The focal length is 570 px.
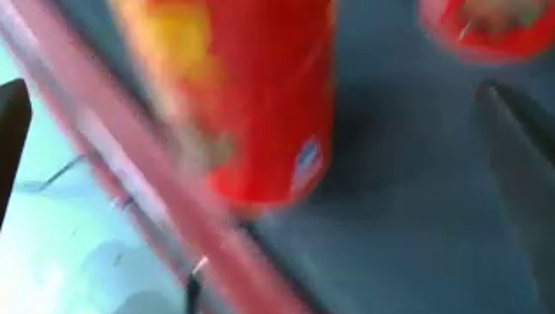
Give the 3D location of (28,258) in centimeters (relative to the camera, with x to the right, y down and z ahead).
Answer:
(-53.0, 21.7, 117.8)

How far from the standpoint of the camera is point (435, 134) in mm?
256

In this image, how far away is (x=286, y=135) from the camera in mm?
183

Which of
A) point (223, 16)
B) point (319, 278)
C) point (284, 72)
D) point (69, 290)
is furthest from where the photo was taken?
point (69, 290)

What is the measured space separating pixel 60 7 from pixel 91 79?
2.02 inches

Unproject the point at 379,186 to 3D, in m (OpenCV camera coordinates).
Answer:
(0.041, 0.012, 0.246)

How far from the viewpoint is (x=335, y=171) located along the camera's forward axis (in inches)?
9.83

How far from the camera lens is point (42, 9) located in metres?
0.30

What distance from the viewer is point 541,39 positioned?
260mm

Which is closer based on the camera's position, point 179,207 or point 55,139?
point 179,207

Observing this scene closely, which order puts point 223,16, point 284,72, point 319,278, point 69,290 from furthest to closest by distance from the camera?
point 69,290, point 319,278, point 284,72, point 223,16

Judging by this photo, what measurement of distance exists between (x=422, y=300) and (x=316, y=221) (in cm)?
4.9

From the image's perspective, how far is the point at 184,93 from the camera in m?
0.15

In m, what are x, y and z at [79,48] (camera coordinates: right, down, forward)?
(-0.104, -0.057, 0.288)

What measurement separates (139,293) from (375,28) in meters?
0.97

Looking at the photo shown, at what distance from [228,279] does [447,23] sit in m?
0.15

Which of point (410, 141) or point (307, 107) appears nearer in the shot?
point (307, 107)

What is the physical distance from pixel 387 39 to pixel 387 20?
1.2 cm

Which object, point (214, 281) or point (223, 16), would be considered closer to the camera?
point (223, 16)

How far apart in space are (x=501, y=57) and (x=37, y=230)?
113.6 cm

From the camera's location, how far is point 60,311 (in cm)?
113.6

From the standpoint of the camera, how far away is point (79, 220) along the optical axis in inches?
47.35

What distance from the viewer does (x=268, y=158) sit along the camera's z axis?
193 mm
